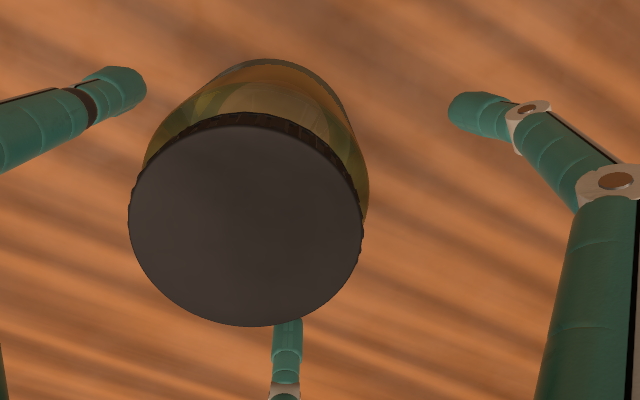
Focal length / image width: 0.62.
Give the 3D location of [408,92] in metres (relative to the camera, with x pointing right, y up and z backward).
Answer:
(0.053, 0.064, -0.240)

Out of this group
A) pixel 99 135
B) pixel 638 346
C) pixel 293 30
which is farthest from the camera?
pixel 99 135

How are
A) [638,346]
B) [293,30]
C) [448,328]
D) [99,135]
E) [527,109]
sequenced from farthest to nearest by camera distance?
[448,328]
[99,135]
[293,30]
[527,109]
[638,346]

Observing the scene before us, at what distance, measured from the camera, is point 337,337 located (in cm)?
32.1

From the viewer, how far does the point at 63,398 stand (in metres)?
0.339

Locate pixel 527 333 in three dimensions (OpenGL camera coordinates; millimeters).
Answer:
(168, -108, -326)

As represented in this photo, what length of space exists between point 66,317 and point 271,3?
0.880 ft

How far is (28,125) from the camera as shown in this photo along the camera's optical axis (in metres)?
0.093

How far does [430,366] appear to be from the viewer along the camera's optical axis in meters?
0.338

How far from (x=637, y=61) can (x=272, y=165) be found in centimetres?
23.9

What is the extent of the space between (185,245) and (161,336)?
0.209 metres

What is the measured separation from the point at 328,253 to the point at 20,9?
214 millimetres

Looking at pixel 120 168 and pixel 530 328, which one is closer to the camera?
pixel 120 168

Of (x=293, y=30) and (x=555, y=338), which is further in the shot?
(x=293, y=30)

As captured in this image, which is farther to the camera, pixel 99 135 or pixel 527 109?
pixel 99 135

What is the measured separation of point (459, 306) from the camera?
1.023 feet

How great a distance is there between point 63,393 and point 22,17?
291 mm

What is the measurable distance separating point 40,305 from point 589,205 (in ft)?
1.139

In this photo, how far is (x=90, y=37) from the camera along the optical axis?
0.221 metres

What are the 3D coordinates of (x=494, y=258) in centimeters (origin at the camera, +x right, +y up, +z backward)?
(12.7, -4.3, -29.4)

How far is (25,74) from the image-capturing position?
0.228 metres

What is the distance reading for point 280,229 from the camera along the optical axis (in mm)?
140

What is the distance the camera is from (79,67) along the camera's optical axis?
228 millimetres
